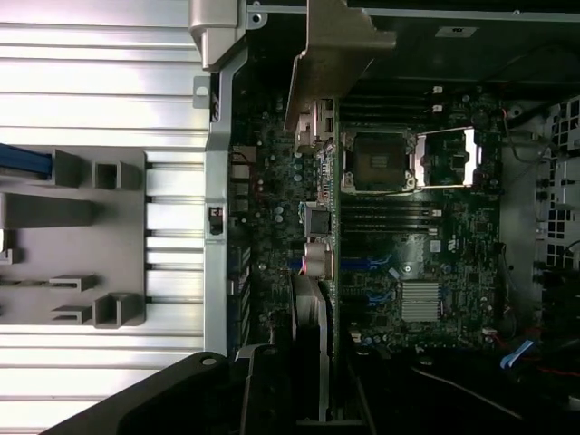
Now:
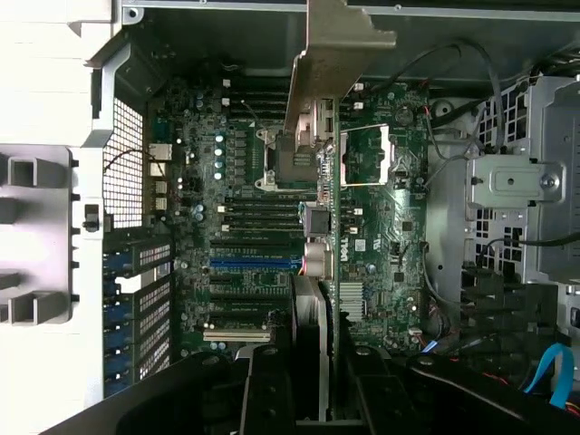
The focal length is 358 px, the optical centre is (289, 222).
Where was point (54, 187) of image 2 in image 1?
[131, 189]
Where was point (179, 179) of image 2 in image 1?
[260, 181]
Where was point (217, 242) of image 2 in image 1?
[295, 244]
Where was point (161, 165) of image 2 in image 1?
[246, 167]
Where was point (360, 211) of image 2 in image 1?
[439, 212]
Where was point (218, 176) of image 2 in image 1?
[298, 178]
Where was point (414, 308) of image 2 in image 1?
[490, 308]
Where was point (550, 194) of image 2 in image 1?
out of view
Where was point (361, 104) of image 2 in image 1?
[440, 107]
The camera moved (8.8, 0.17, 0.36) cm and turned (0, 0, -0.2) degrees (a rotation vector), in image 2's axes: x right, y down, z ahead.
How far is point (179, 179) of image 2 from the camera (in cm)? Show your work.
In image 1: (260, 181)
Lens distortion: small
Corrected for the turn = (260, 181) rotated by (0, 0, 0.2) degrees = (260, 181)
Shift in x = 260 - 179 = 81 px
Pixels from centre = 260 - 289 = -29 px
Depth = (focal length · move right - pixels from centre · move ahead) / shift = (358 · 8.8 - (-29) · 0.36) / 81 = (3150.4 - (-10.44)) / 81 = 3160.84 / 81 = 39.0 cm
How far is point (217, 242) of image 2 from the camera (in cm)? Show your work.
In image 1: (295, 244)
Lens distortion: small
Corrected for the turn = (295, 244) rotated by (0, 0, 0.2) degrees = (295, 244)
Shift in x = 295 - 217 = 78 px
Pixels from centre = 295 - 289 = 6 px
Depth = (focal length · move right - pixels from centre · move ahead) / shift = (358 · 8.8 - 6 · 0.36) / 78 = (3150.4 - 2.16) / 78 = 3148.24 / 78 = 40.4 cm
